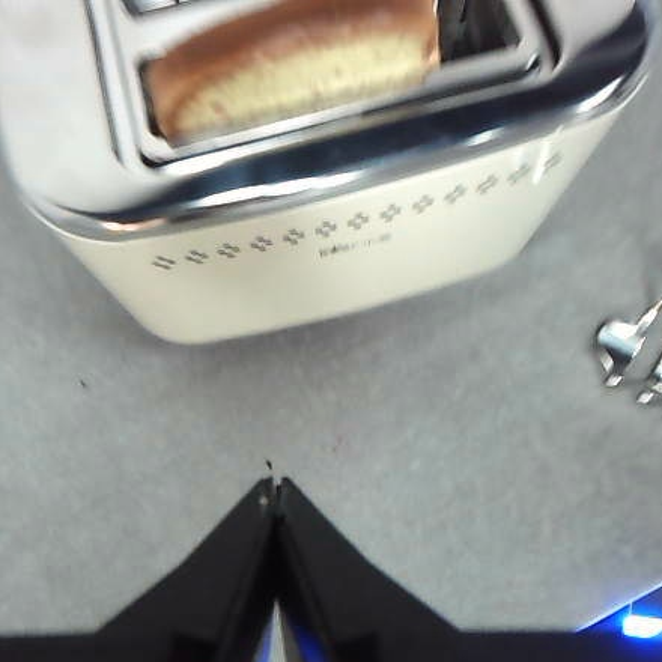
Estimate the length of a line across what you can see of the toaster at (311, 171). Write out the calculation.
Real size: about 22.7 cm
Endpoints: (12, 171), (576, 171)
Size in the image = 576 - 12 = 564 px
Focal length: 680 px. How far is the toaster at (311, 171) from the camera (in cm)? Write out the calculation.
Distance from the camera = focal length * real size / size in the image = 680 * 22.7 / 564 = 27.4 cm
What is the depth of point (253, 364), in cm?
41.1
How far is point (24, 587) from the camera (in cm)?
39.2
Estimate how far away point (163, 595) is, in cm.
8.7
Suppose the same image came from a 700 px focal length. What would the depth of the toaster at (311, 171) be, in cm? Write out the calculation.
Distance from the camera = focal length * real size / size in the image = 700 * 22.7 / 564 = 28.2 cm
